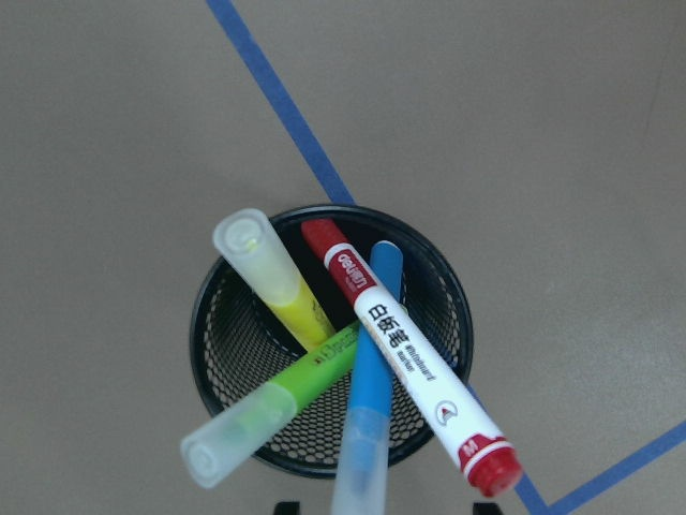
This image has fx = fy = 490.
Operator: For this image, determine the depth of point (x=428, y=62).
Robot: Roughly 0.238 metres from the viewpoint.
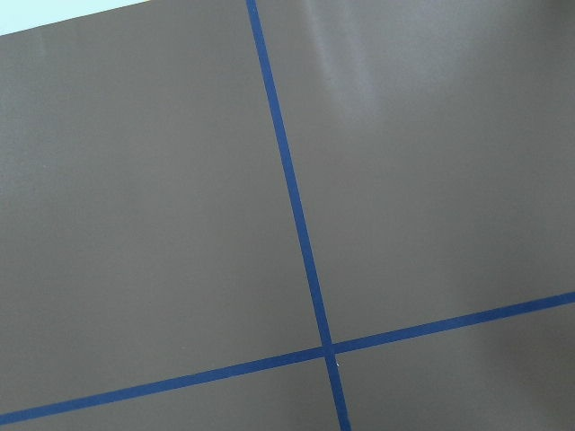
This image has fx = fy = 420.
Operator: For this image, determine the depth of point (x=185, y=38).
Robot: Roughly 0.446 metres from the viewpoint.
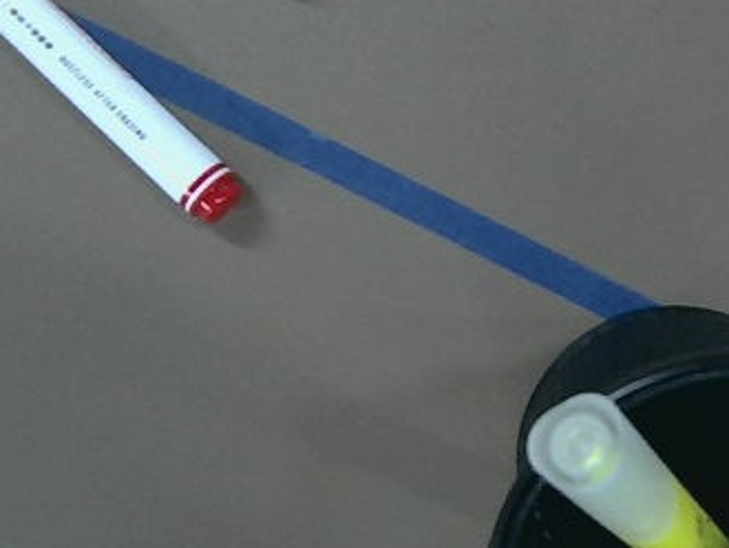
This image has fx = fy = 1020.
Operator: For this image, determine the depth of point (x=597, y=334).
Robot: Roughly 0.255 metres from the viewpoint.
